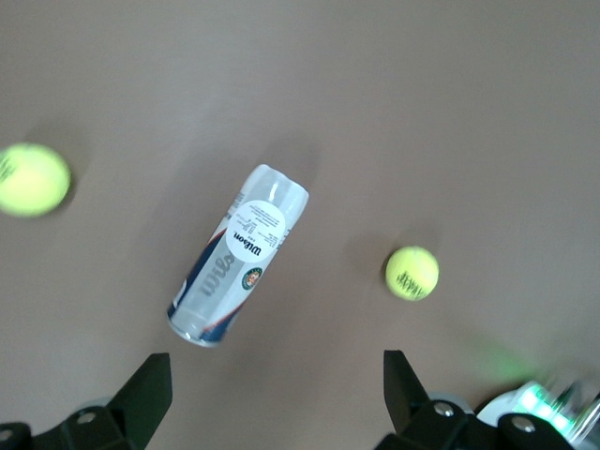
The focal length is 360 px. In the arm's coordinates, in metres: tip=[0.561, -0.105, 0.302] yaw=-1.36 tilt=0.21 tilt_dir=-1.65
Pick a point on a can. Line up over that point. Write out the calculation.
Can: pixel (269, 203)
Where the gripper would land: (245, 243)
Error right in the picture: about 0.027 m
Error up in the picture: about 0.042 m
Picture right, in the arm's axes = (cos(yaw), sin(yaw)) = (cos(-1.36), sin(-1.36)) = (0.209, -0.978)
Picture up, in the arm's axes = (-sin(yaw), cos(yaw)) = (0.978, 0.209)
Move = error right * picture right + error up * picture up = 0.027 * (0.209, -0.978) + 0.042 * (0.978, 0.209) = (0.047, -0.018) m
Goal = tip + move = (0.561, -0.105) + (0.047, -0.018) = (0.608, -0.123) m
Distance to move = sqrt(0.047^2 + (-0.018)^2) = 0.050 m
Lined up to begin with (within 0.02 m)? 0.050 >= 0.02, so no
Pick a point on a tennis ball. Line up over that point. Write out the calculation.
Tennis ball: pixel (34, 172)
Where the gripper would land: (245, 243)
Error right in the picture: about -0.202 m
Error up in the picture: about 0.079 m
Picture right, in the arm's axes = (cos(yaw), sin(yaw)) = (cos(-1.36), sin(-1.36)) = (0.209, -0.978)
Picture up, in the arm's axes = (-sin(yaw), cos(yaw)) = (0.978, 0.209)
Move = error right * picture right + error up * picture up = -0.202 * (0.209, -0.978) + 0.079 * (0.978, 0.209) = (0.035, 0.214) m
Goal = tip + move = (0.561, -0.105) + (0.035, 0.214) = (0.596, 0.109) m
Distance to move = sqrt(0.035^2 + 0.214^2) = 0.217 m
Lined up to begin with (within 0.02 m)? 0.217 >= 0.02, so no
